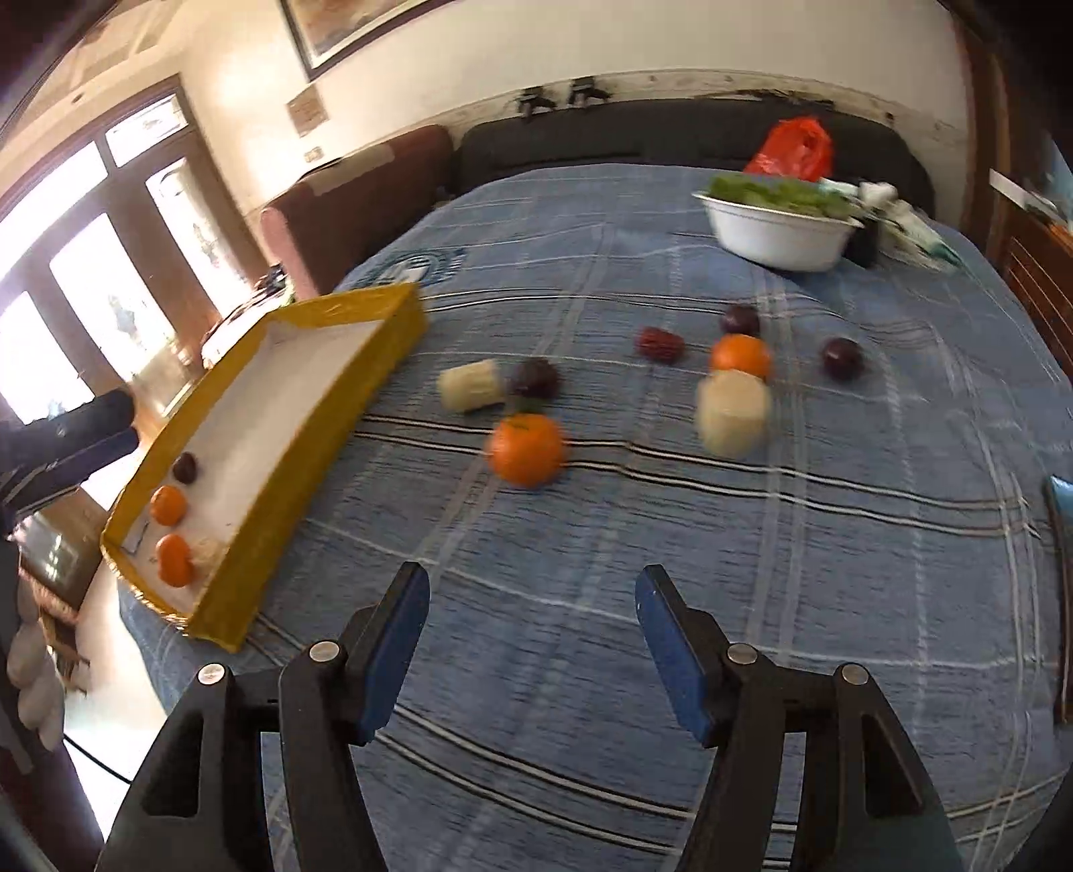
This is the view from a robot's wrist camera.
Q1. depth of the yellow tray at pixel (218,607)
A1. 16.2 centimetres.

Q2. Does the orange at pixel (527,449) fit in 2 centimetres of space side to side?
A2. No.

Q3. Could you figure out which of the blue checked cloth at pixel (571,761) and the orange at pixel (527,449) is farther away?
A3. The orange.

